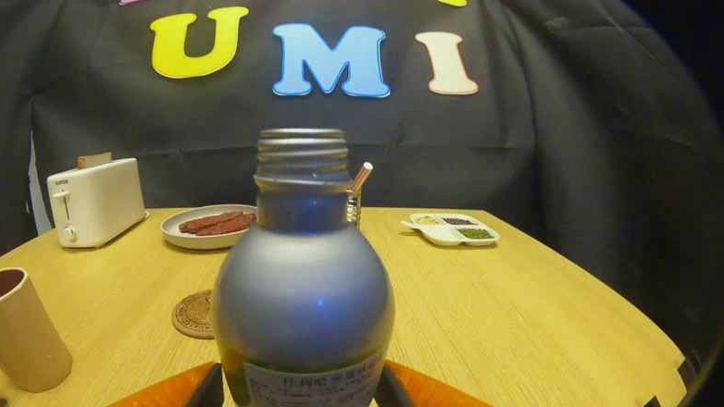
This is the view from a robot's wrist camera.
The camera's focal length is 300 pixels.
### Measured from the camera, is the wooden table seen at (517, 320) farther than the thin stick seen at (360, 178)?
nope

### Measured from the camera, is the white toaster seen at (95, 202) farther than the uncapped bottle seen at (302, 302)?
yep

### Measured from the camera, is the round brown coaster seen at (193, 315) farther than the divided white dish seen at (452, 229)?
nope

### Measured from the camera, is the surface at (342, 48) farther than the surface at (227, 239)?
yep

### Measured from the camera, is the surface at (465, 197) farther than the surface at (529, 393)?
yep

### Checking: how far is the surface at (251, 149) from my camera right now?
74.6 cm

